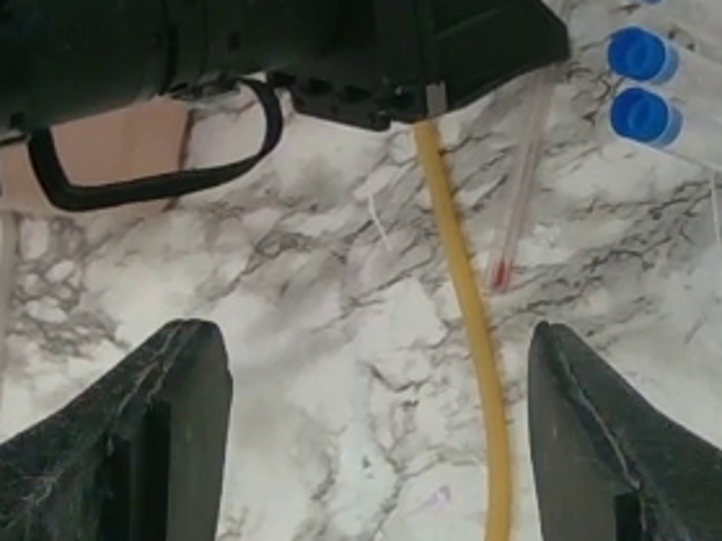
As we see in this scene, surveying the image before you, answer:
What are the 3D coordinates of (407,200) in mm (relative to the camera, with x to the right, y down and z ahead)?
(19, -27, 435)

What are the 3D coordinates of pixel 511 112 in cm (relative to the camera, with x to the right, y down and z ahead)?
(5.5, -5.8, 40.5)

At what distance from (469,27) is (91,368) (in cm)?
30.2

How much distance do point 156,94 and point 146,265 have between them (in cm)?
26.4

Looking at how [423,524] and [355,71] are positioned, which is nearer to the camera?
[355,71]

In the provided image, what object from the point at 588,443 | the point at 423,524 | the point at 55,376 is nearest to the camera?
the point at 588,443

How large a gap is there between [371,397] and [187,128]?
0.17 meters

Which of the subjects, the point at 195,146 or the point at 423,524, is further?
the point at 195,146

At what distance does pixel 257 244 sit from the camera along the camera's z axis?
490 millimetres

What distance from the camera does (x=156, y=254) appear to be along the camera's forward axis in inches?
21.25

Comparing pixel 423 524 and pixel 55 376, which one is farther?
pixel 55 376

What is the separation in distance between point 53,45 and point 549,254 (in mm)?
192

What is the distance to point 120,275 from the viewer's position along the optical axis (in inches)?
21.95

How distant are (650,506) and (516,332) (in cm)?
31.1

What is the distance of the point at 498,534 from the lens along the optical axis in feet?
1.26

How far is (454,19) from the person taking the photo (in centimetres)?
33.9

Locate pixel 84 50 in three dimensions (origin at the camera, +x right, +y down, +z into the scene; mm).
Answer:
(-64, -52, 264)

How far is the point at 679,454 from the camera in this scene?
9.6 centimetres

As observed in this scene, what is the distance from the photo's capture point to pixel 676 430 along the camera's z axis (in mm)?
102

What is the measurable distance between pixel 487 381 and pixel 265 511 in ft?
0.41

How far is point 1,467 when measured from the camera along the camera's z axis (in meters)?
0.10

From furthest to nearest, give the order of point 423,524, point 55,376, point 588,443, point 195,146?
point 55,376 → point 195,146 → point 423,524 → point 588,443

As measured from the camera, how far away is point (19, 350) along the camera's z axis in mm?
610
